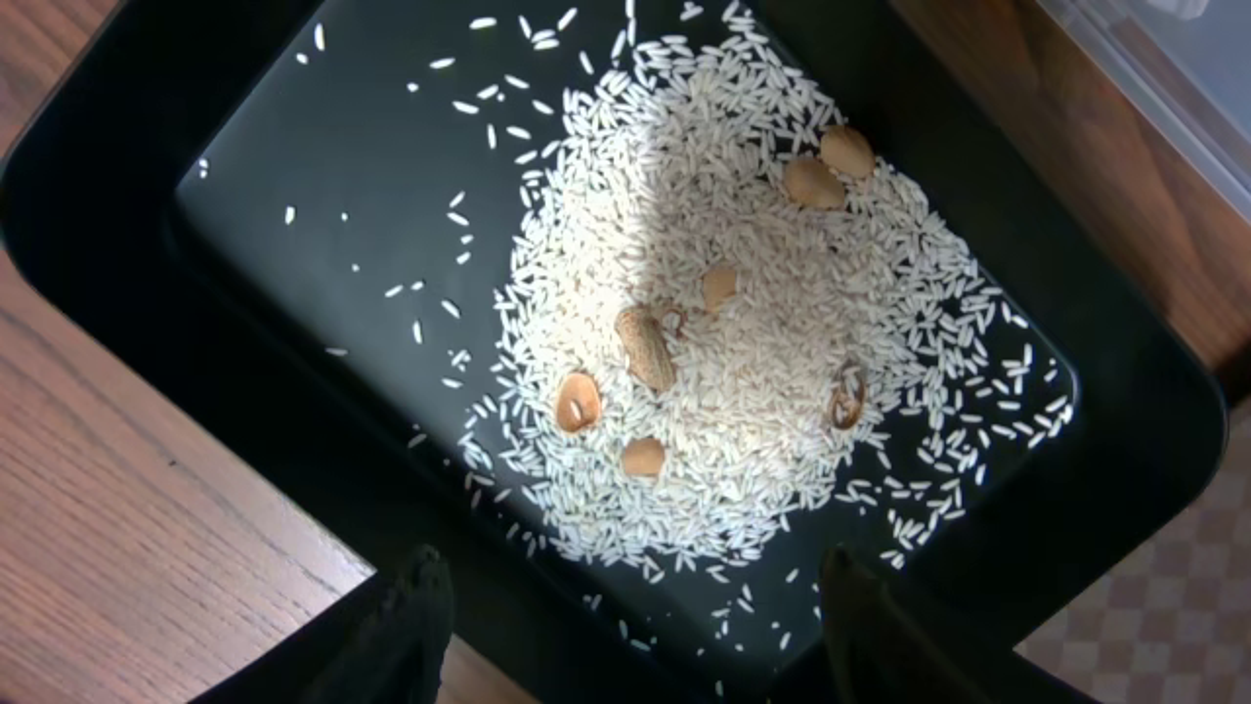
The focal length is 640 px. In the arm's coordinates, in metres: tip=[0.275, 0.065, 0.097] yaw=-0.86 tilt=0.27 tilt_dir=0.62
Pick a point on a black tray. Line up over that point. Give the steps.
Black tray: at (184, 315)
Spot straight below the gripper: (618, 401)
Offset right in the image ≈ -0.123 m
Offset up in the image ≈ 0.027 m
Image right, in the arm's axes = (cos(yaw), sin(yaw)) = (cos(-0.86), sin(-0.86)) = (0.652, -0.758)
Image up, in the arm's axes = (-sin(yaw), cos(yaw)) = (0.758, 0.652)
Move = offset right · image right + offset up · image up = -0.123 · (0.652, -0.758) + 0.027 · (0.758, 0.652) = (-0.060, 0.111) m
Target = tip + move = (0.275, 0.065) + (-0.060, 0.111) = (0.215, 0.176) m
Distance to move = √((-0.060)² + 0.111²) = 0.126 m
Lined up already (within 0.02 m)? 0.126 ≥ 0.02, so no
